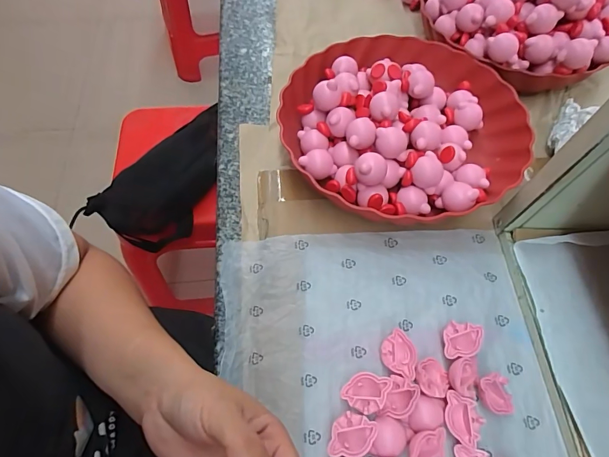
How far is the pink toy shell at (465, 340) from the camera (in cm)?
30.9
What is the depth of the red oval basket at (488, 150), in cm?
39.2
